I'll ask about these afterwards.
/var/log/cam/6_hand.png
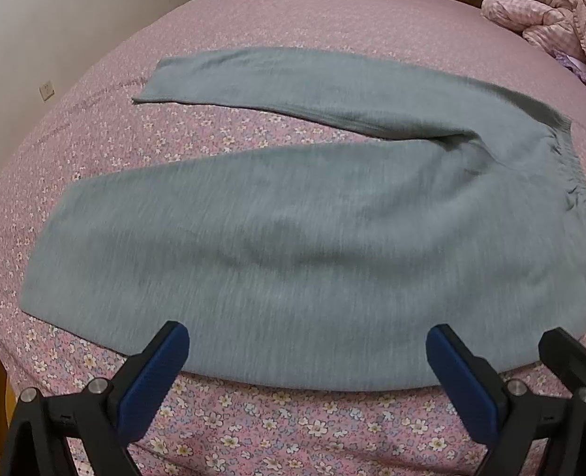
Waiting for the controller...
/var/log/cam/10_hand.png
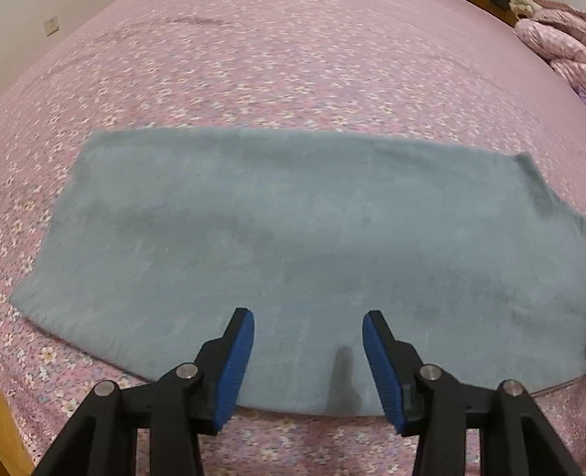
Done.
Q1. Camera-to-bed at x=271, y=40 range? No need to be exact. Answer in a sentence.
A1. The bed at x=271, y=40 appears at a camera distance of 10 in.

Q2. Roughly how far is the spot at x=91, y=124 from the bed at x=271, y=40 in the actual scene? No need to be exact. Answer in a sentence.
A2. Going straight from the spot at x=91, y=124 to the bed at x=271, y=40 covers 8 in.

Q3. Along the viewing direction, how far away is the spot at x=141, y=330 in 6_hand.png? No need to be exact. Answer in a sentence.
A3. The spot at x=141, y=330 in 6_hand.png has a depth from the camera of 7 in.

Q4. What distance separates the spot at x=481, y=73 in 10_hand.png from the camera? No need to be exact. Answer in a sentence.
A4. Looking through the camera, the spot at x=481, y=73 in 10_hand.png is about 13 in away.

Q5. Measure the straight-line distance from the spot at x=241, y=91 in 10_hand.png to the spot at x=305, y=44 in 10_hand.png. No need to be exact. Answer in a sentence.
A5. The distance from the spot at x=241, y=91 in 10_hand.png to the spot at x=305, y=44 in 10_hand.png is 5 in.

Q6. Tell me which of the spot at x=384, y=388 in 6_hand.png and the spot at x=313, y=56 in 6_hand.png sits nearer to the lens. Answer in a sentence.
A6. From the camera's viewpoint, the closer of the spot at x=384, y=388 in 6_hand.png and the spot at x=313, y=56 in 6_hand.png is the spot at x=384, y=388 in 6_hand.png.

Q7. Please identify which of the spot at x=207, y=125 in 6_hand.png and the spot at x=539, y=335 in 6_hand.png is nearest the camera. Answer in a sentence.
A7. Between the spot at x=207, y=125 in 6_hand.png and the spot at x=539, y=335 in 6_hand.png, the lens is nearest to the spot at x=539, y=335 in 6_hand.png.

